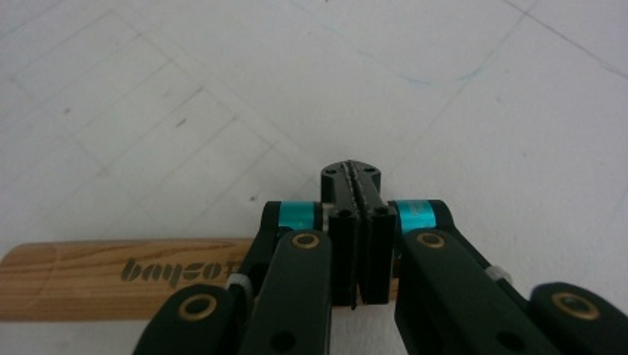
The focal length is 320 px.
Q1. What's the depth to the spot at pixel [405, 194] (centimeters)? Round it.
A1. 12 centimeters.

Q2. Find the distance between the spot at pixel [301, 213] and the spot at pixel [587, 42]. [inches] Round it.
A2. 6 inches.

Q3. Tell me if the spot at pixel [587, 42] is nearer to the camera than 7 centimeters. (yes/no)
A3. No.

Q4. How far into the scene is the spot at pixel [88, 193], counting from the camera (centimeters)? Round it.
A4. 11 centimeters.

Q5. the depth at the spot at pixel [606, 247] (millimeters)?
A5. 116 millimeters.

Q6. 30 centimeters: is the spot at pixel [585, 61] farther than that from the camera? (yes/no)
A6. No.

